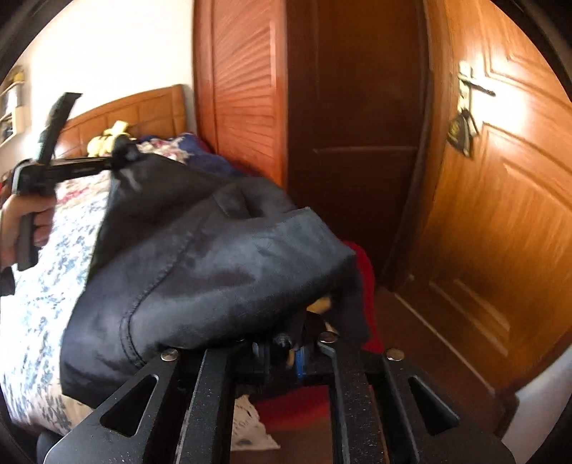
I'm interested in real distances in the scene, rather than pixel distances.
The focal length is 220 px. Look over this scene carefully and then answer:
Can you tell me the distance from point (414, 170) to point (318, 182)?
16.84 inches

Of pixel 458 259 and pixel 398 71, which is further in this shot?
pixel 458 259

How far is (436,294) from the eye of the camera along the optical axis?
70.6 centimetres

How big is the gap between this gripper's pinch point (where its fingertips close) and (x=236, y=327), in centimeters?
5.2

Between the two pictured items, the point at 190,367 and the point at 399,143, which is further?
the point at 399,143

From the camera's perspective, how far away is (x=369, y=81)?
1.290 ft

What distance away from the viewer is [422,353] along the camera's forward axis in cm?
63.0

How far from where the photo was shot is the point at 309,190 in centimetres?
47.7

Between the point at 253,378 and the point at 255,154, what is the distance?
59.0cm

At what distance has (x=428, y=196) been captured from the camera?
2.132 ft

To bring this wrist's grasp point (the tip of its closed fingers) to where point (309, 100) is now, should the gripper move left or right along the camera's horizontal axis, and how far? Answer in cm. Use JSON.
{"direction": "right", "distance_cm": 5.5}

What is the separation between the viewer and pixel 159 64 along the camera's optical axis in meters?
1.304

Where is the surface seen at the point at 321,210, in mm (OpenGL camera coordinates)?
(103, 62, -527)

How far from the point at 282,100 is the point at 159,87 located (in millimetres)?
1883

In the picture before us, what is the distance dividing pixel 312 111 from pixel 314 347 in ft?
1.380

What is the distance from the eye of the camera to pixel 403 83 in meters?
0.434

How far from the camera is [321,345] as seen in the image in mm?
80

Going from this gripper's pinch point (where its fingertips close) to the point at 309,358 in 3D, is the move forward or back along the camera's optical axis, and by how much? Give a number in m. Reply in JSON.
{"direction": "back", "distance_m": 0.053}

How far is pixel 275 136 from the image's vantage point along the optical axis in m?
0.437

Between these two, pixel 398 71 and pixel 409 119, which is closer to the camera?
pixel 398 71

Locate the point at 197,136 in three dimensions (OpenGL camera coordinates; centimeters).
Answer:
(-63.6, 77.2, -149.8)

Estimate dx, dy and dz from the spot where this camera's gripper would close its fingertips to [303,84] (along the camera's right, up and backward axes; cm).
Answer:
(4.4, 32.2, -21.2)

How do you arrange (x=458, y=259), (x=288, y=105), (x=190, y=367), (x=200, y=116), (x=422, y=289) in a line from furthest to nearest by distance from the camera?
1. (x=200, y=116)
2. (x=422, y=289)
3. (x=458, y=259)
4. (x=288, y=105)
5. (x=190, y=367)

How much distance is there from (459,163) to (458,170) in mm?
23

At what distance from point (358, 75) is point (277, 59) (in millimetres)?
189

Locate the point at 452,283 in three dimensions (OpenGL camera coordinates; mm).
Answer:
(655, -179, -633)

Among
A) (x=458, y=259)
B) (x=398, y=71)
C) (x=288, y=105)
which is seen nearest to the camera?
(x=288, y=105)
